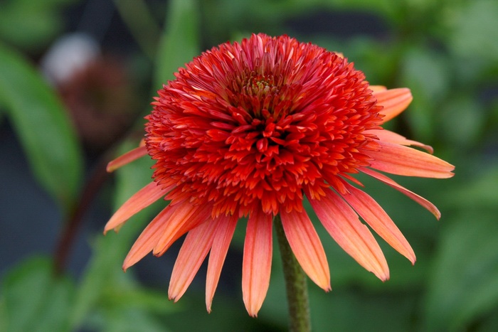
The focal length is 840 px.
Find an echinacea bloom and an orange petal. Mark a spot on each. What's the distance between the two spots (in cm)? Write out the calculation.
Echinacea bloom: pixel (270, 162), depth ≈ 18.4 cm
Orange petal: pixel (256, 261), depth ≈ 17.9 cm
Offset across the image ≈ 2.1 cm
Depth offset = 18.4 - 17.9 = 0.5 cm
Distance = √(offset across the image² + depth offset²) = √(2.1² + 0.5²) = 2.2 cm
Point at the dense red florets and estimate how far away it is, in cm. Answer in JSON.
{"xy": [261, 126], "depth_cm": 18.7}
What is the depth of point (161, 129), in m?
0.188
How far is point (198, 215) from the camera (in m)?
0.187
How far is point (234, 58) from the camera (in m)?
0.195
